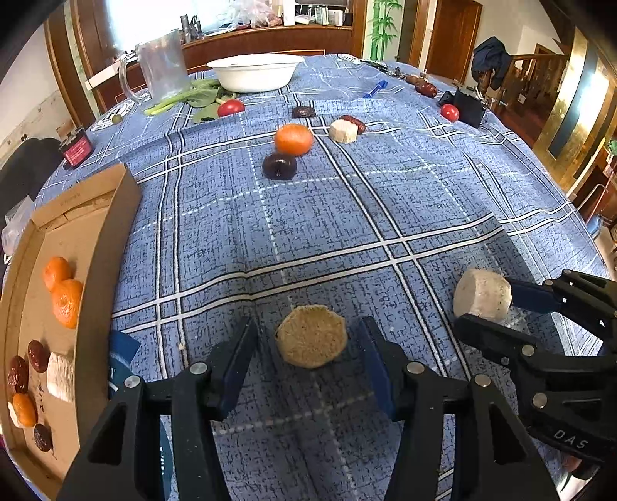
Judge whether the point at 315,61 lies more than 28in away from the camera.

No.

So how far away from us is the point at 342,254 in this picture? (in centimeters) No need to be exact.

15

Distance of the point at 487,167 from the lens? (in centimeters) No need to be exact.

20

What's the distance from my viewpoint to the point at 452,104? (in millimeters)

268

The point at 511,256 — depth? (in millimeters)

142

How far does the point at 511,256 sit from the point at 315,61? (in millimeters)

532

